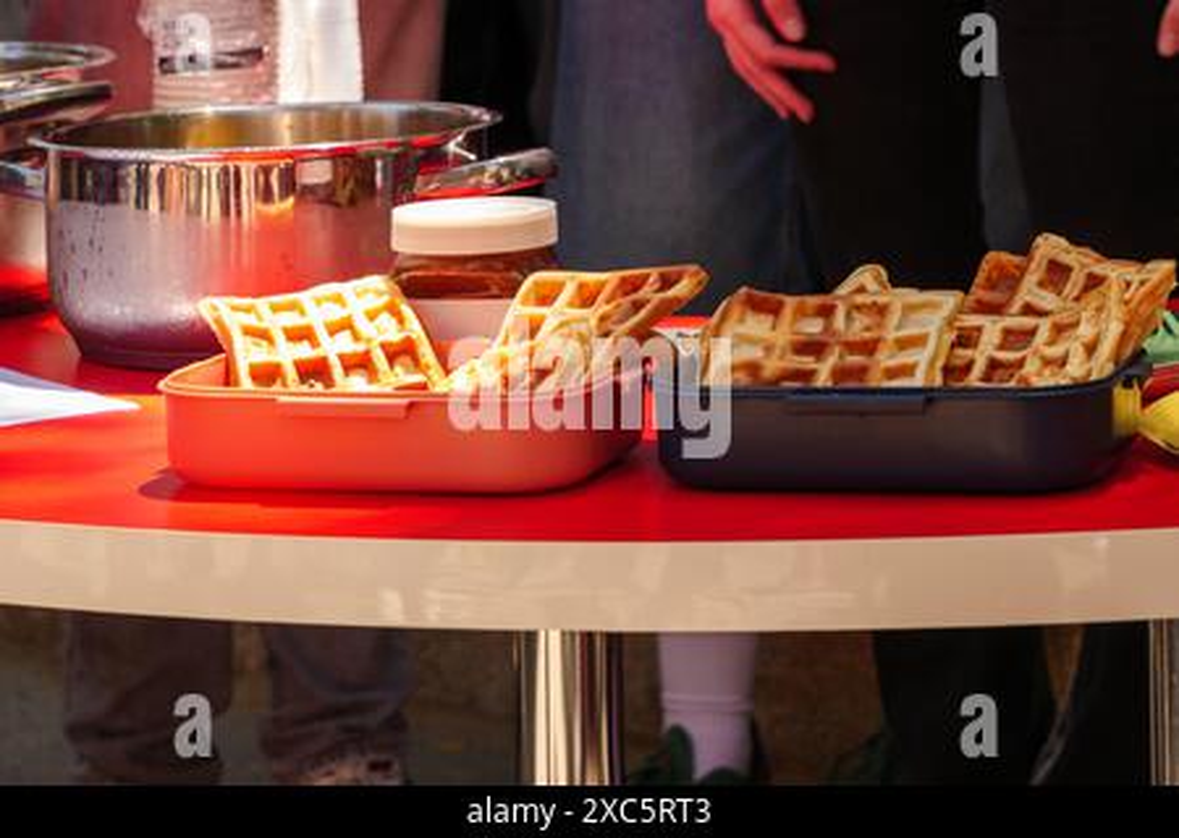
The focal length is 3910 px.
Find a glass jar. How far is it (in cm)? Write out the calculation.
Pixel: (472, 247)
Endpoints: (396, 257), (556, 234)
Span in pixels = sqrt((556 - 396)^2 + (257 - 234)^2) = 162 px
True span ≈ 8.5 cm
Distance from the camera = focal length * true span / span in pixels = 3910 * 8.5 / 162 = 205.2 cm
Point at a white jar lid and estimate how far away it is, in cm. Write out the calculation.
Pixel: (475, 226)
Endpoints: (394, 231), (556, 223)
Span in pixels = sqrt((556 - 394)^2 + (231 - 223)^2) = 162 px
True span ≈ 8.5 cm
Distance from the camera = focal length * true span / span in pixels = 3910 * 8.5 / 162 = 205.2 cm
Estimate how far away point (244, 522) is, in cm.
185.8
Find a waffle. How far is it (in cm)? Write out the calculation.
Pixel: (577, 326)
Endpoints: (451, 383), (700, 268)
Span in pixels = sqrt((700 - 451)^2 + (383 - 268)^2) = 274 px
True span ≈ 13.8 cm
Distance from the camera = focal length * true span / span in pixels = 3910 * 13.8 / 274 = 196.9 cm
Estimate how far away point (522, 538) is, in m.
1.824
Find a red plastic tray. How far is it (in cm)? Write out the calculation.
Pixel: (375, 438)
Endpoints: (171, 428), (627, 449)
Span in pixels = sqrt((627 - 171)^2 + (449 - 428)^2) = 456 px
True span ≈ 22.2 cm
Distance from the camera = focal length * true span / span in pixels = 3910 * 22.2 / 456 = 190.4 cm
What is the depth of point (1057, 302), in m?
1.969
